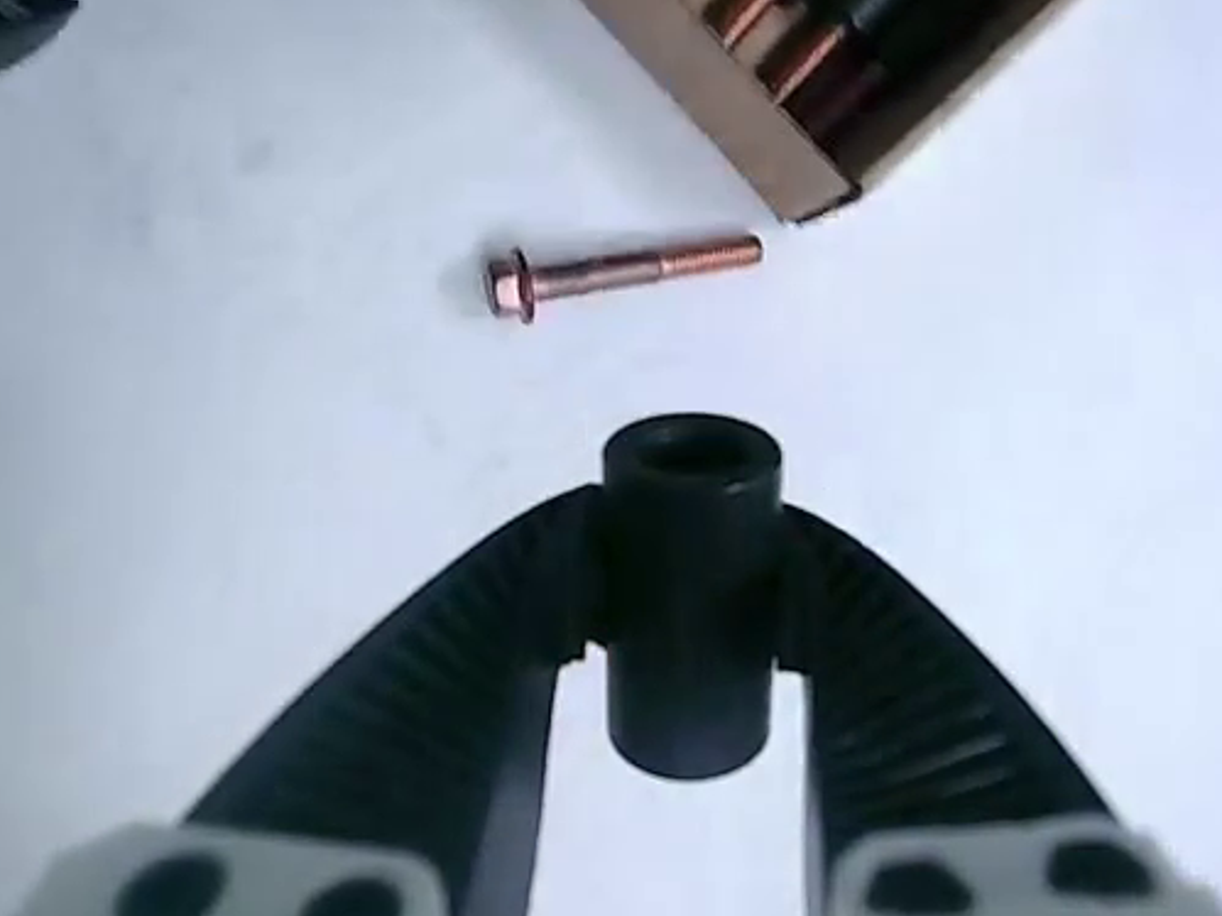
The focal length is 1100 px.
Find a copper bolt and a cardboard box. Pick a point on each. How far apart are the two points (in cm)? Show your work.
Copper bolt: pixel (620, 270), depth ≈ 28.6 cm
Cardboard box: pixel (659, 42), depth ≈ 27.9 cm
Difference in the image plane ≈ 5.8 cm
Depth difference = 28.6 − 27.9 = 0.7 cm
Straight-line distance = √(difference in the image plane² + depth difference²) = √(5.8² + 0.7²) = 5.8 cm
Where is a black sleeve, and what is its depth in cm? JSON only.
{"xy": [694, 620], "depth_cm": 12.5}
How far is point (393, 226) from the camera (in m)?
0.278
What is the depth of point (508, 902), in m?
0.090
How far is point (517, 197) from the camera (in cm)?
28.6
